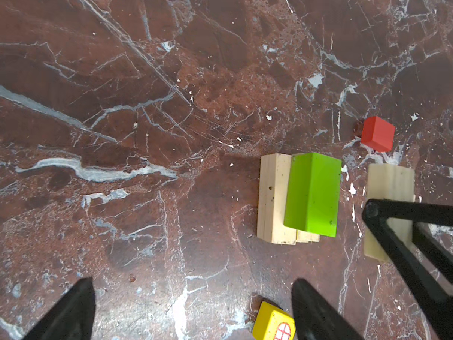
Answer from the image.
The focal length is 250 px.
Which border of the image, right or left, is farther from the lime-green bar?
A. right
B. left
B.
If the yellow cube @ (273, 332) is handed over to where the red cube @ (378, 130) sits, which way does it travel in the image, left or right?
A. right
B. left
A.
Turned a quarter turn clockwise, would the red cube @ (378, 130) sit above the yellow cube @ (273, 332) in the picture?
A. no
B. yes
A.
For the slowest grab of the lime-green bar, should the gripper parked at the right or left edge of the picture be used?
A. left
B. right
A.
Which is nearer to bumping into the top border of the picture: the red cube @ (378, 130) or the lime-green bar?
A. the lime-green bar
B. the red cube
B.
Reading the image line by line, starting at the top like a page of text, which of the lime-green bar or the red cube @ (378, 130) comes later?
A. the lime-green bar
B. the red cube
A.
